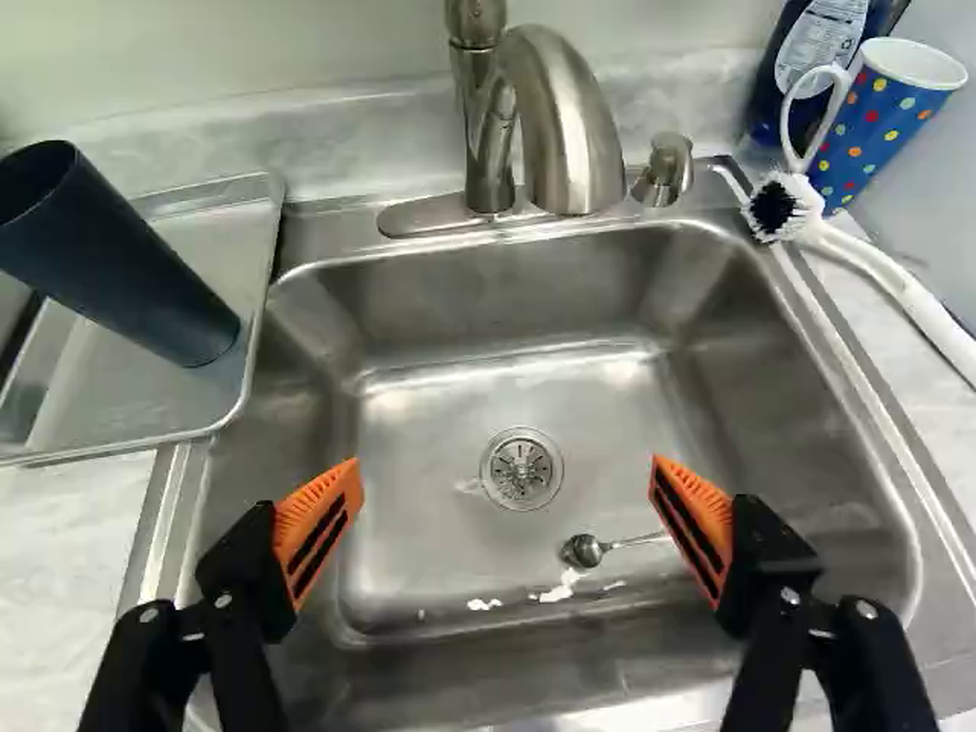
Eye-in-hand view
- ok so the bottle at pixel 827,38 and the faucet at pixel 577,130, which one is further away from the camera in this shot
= bottle
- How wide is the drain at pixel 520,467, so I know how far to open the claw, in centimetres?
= 11.1
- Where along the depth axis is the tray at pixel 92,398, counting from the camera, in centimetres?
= 31.9
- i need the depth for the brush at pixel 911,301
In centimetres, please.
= 34.0
